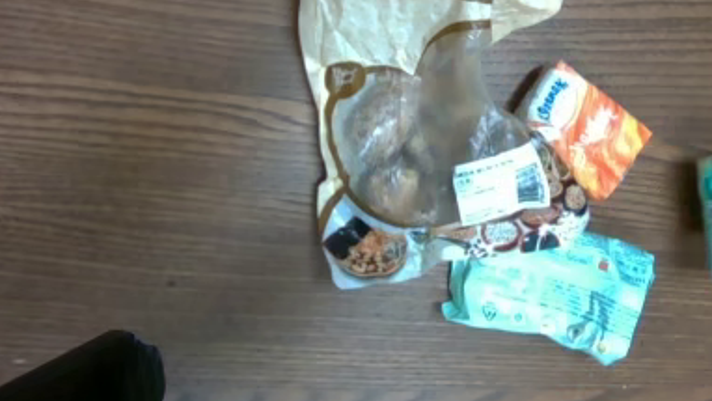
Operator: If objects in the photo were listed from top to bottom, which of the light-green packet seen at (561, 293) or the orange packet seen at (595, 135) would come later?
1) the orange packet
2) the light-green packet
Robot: 2
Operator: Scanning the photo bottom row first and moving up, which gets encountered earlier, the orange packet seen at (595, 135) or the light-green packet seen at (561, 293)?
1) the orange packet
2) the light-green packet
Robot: 2
